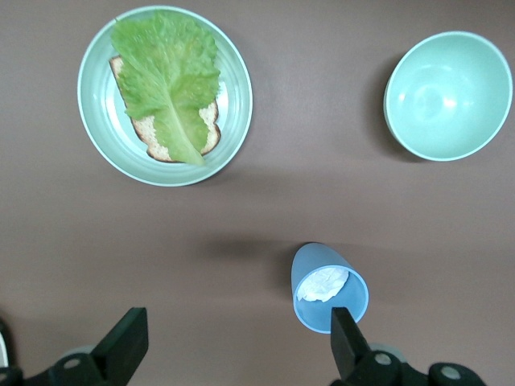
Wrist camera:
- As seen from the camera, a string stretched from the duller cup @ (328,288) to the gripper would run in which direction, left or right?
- left
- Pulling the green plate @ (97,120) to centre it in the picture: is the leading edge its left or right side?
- right
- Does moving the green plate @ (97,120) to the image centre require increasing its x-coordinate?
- yes
